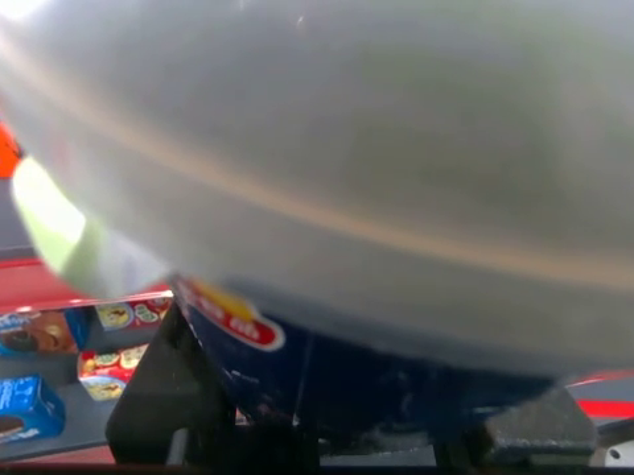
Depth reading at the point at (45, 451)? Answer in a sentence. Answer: The point at (45, 451) sits 547 millimetres from the camera.
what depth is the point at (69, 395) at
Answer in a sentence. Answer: The distance between the lens and the point at (69, 395) is 585 millimetres.
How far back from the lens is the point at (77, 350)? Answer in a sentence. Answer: The camera's distance to the point at (77, 350) comes out to 604 millimetres.
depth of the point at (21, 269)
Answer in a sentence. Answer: The point at (21, 269) has a depth from the camera of 278 millimetres.
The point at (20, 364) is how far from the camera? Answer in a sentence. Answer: Along the camera's viewing axis, the point at (20, 364) is 592 millimetres out.
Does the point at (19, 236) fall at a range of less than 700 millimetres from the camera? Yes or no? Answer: yes
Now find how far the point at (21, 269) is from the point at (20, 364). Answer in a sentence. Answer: The vector from the point at (20, 364) to the point at (21, 269) has a length of 420 millimetres.
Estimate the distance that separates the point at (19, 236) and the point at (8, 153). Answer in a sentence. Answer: The segment joining the point at (19, 236) and the point at (8, 153) has a length of 68 millimetres.
